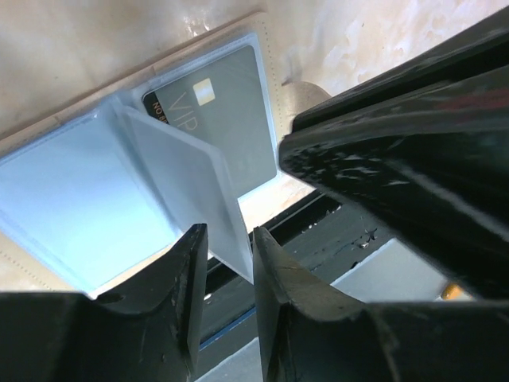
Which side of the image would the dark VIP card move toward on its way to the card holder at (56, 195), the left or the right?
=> Left
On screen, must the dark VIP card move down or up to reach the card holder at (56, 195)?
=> Down
